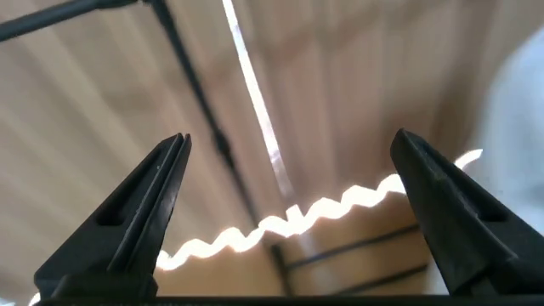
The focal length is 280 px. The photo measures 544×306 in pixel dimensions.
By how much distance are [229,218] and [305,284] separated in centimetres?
38.8

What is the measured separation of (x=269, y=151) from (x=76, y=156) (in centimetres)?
52.5

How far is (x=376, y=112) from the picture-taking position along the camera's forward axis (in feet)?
2.685

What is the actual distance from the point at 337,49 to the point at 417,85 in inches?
11.48

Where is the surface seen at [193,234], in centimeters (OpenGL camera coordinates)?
(-28.8, -31.6, -106.0)

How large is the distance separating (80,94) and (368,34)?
68.2 centimetres

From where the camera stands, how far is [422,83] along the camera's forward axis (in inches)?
30.67

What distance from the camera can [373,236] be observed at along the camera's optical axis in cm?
110.7

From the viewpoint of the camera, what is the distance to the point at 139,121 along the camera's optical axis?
68.2 cm

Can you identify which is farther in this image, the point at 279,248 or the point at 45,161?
the point at 279,248

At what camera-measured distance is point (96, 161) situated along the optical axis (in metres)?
0.745

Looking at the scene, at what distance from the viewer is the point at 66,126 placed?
2.160 ft

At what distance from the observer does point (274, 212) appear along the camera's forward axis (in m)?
1.048

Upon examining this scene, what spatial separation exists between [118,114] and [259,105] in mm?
344

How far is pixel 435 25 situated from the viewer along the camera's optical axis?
67.8cm

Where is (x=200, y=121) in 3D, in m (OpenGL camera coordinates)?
(-0.175, 0.082, -0.711)

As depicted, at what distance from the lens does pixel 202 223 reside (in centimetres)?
102.2

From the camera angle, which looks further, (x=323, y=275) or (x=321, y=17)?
(x=323, y=275)

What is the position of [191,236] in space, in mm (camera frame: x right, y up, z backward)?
(-298, -329, -1072)

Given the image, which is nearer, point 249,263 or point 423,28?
point 423,28

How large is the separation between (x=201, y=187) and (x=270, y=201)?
263 mm
